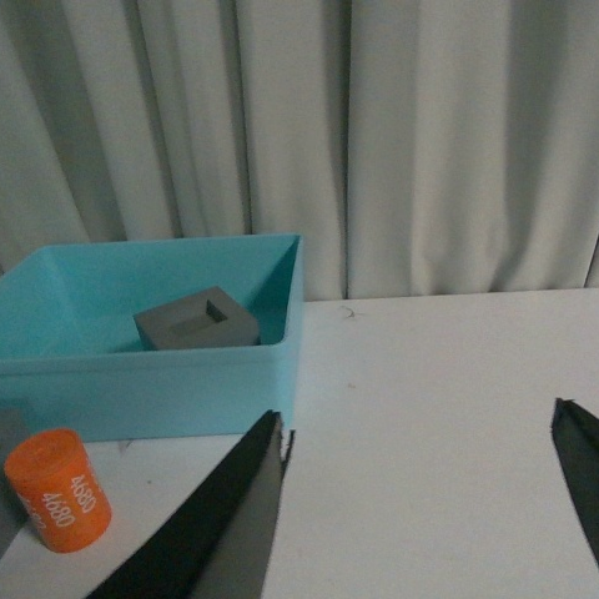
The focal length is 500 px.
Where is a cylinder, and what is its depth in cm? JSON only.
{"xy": [60, 491], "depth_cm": 33.1}
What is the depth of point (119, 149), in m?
0.527
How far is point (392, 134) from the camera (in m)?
0.525
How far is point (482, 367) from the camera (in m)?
0.530
